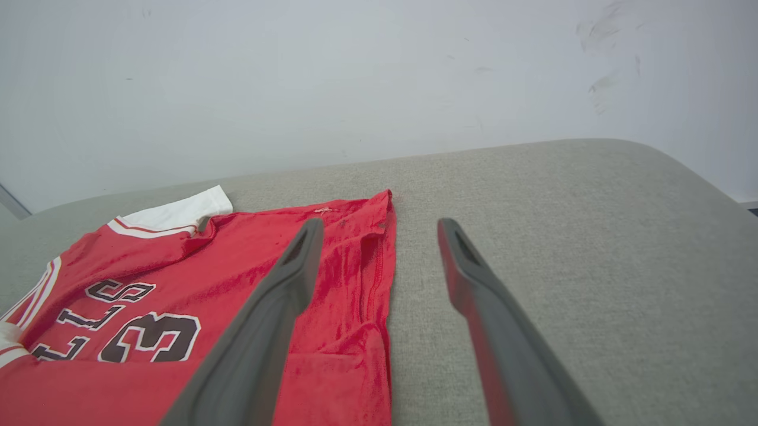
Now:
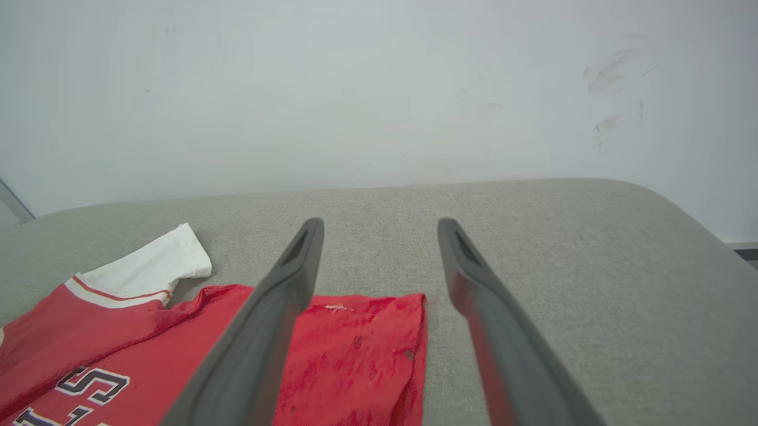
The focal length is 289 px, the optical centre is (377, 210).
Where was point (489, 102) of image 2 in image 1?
[478, 66]
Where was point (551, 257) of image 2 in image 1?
[542, 215]
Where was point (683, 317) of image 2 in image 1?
[681, 267]
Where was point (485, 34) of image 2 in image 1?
out of view
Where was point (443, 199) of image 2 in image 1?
[432, 167]
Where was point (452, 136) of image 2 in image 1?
[442, 105]
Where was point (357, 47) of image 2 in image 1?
[337, 16]
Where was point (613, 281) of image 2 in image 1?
[607, 235]
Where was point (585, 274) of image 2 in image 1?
[578, 230]
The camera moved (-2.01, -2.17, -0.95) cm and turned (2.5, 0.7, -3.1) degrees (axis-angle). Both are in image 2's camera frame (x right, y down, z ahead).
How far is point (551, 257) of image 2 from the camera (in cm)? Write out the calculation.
Match in image 1: (542, 215)
Lens distortion: small
With the camera's turn undone = (542, 215) rotated by (-2.5, -0.7, 3.1) degrees = (537, 236)
Shift in y = 236 - 257 = -21 px
Pixels from centre = 236 - 210 = 26 px
Depth = (focal length × move down - pixels from centre × move ahead) / shift = (289 × (-2.17) - 26 × (-0.95)) / (-21) = (-627.13 - (-24.7)) / (-21) = -602.43 / (-21) = 28.7 cm
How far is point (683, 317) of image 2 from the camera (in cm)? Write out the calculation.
Match in image 1: (681, 267)
Lens distortion: too large to triangulate
Estimated depth ≈ 22.1 cm
